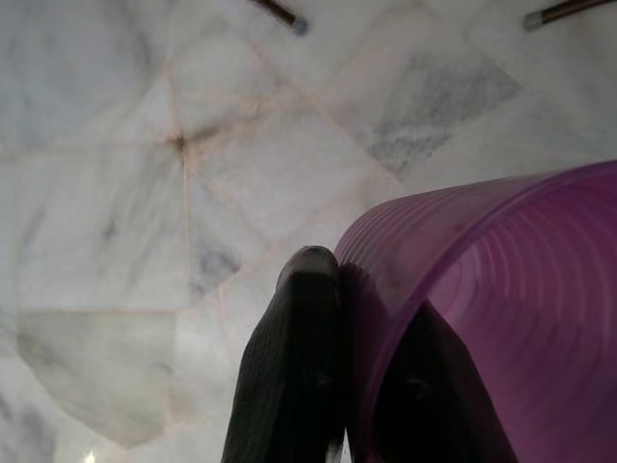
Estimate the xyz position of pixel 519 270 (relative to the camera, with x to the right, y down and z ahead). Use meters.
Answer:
(0.067, 0.013, 0.128)

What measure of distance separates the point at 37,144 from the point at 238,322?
58.4cm

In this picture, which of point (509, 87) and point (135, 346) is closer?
point (509, 87)

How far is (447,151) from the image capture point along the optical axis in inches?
26.32

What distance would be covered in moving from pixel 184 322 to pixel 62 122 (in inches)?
19.76

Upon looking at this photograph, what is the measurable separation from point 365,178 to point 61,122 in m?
0.654

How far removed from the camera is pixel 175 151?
754 mm

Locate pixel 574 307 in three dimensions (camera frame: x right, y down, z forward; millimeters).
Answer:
(75, 22, 112)

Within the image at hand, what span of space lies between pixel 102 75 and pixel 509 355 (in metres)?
0.923

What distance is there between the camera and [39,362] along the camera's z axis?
81.0 centimetres

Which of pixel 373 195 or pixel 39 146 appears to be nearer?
pixel 373 195

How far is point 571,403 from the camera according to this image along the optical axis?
0.345 feet

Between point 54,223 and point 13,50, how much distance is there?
39.0 centimetres

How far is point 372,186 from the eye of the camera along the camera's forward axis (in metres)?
0.683

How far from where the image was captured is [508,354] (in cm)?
12.2

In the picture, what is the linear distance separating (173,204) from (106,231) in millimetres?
159

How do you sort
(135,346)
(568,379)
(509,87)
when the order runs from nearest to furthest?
(568,379), (509,87), (135,346)

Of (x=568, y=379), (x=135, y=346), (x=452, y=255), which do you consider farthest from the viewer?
(x=135, y=346)

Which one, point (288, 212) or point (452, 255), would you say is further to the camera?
point (288, 212)

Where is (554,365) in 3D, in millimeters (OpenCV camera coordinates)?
(68, 38, 111)

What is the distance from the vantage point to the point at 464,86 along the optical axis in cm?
67.2

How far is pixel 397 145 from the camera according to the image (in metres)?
0.680

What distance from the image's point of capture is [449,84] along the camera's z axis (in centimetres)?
67.5
